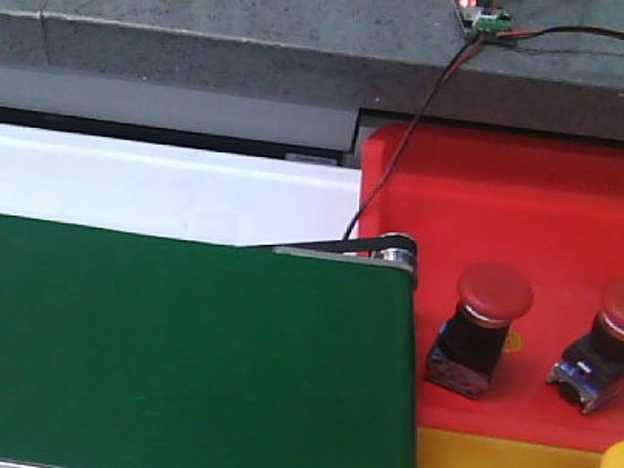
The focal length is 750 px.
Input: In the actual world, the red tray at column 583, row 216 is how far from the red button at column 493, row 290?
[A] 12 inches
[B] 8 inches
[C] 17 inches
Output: B
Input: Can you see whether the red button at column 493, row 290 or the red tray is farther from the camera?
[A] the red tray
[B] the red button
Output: A
